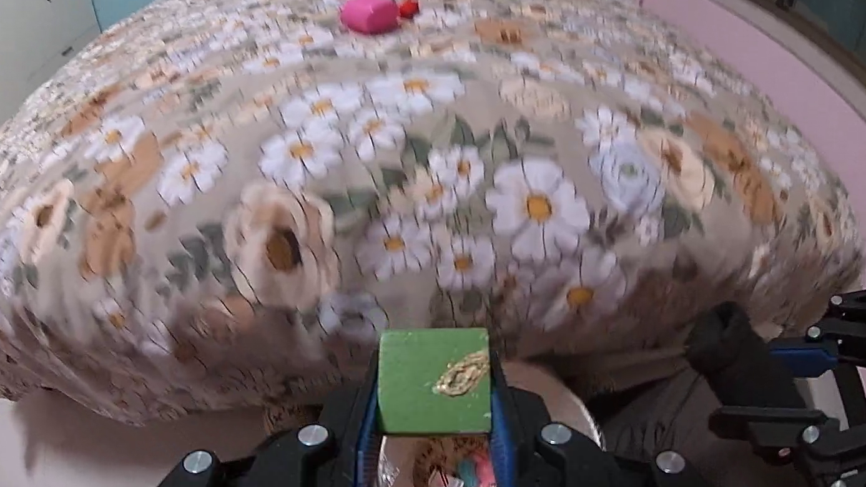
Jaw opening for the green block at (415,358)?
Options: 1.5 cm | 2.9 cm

2.9 cm

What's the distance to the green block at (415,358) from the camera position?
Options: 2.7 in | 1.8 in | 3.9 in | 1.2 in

3.9 in

